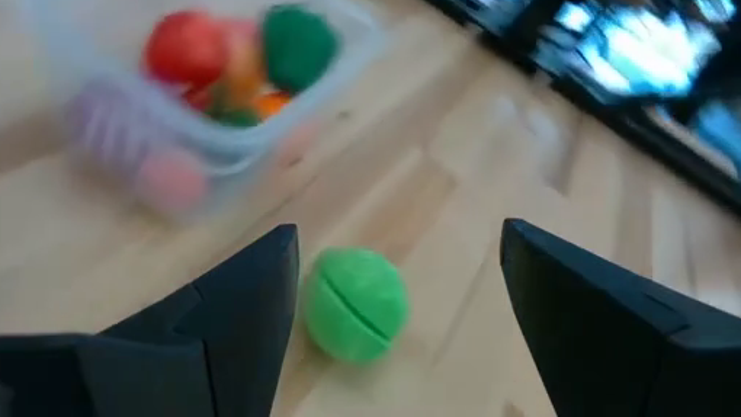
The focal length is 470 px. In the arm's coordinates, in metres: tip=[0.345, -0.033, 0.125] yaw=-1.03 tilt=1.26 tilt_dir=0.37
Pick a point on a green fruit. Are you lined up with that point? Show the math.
Green fruit: at (353, 304)
Where the gripper would land if it went straight down: below the picture
Offset right in the picture ≈ 0.034 m
Offset up in the picture ≈ 0.047 m
Picture right, in the arm's axes = (cos(yaw), sin(yaw)) = (cos(-1.03), sin(-1.03)) = (0.515, -0.857)
Picture up, in the arm's axes = (-sin(yaw), cos(yaw)) = (0.857, 0.515)
Move = offset right * picture right + offset up * picture up = 0.034 * (0.515, -0.857) + 0.047 * (0.857, 0.515) = (0.058, -0.005) m
New position = tip + move = (0.345, -0.033) + (0.058, -0.005) = (0.403, -0.038) m
Length of the move = sqrt(0.058^2 + (-0.005)^2) = 0.058 m
Lined up (within 0.02 m)? 0.058 >= 0.02, so no
